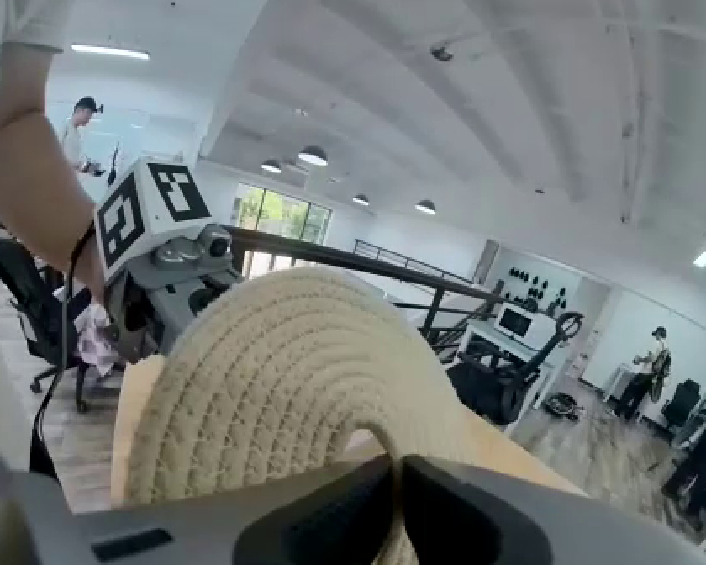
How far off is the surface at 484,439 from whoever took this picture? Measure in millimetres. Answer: Close to 492mm.
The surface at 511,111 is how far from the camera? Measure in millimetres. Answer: 3071mm or so.
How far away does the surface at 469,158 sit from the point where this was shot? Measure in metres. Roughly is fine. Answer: That's 5.00m.
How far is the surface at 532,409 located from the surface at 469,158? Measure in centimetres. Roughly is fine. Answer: Looks like 504cm.
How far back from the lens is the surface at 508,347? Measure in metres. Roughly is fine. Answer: Close to 1.63m.
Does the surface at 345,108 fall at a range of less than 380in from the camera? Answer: yep
